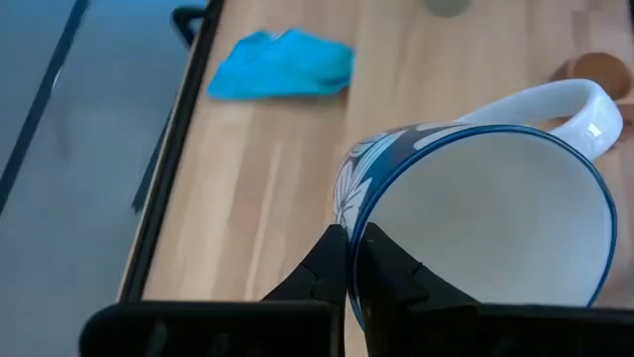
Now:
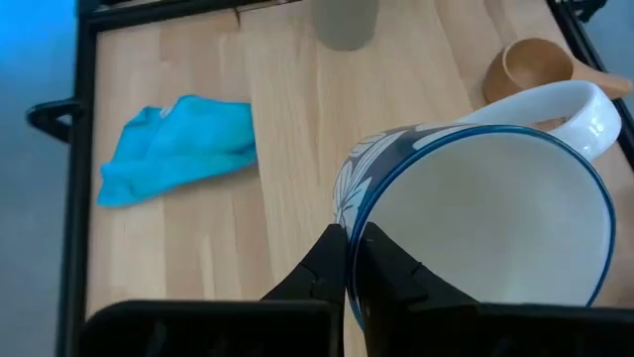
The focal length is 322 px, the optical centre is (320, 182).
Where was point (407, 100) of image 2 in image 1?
[478, 65]
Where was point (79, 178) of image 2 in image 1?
[196, 71]
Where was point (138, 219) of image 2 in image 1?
[231, 114]
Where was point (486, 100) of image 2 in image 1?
hidden
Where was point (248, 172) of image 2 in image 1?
[326, 102]
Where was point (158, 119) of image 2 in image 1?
[267, 41]
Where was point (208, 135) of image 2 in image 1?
[305, 63]
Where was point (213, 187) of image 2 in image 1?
[295, 107]
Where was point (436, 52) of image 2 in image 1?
[513, 35]
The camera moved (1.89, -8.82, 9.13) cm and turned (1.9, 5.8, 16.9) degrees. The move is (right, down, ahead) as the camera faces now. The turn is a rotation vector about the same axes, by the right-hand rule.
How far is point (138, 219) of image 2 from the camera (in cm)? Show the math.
Same point in image 1: (231, 114)
Lens distortion: small
Without the rotation = (231, 114) rotated by (-1.9, -5.8, -16.9) degrees = (181, 157)
Shift in y = 157 - 219 = -62 px
Pixels from centre = 157 - 182 = -25 px
Depth = (focal length * move down - pixels from centre * move ahead) / shift = (322 * (-8.82) - (-25) * 9.13) / (-62) = (-2840.04 - (-228.25)) / (-62) = -2611.79 / (-62) = 42.1 cm
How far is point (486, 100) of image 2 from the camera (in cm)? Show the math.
Same point in image 1: hidden, so can't triangulate
Estimated depth: about 44.9 cm
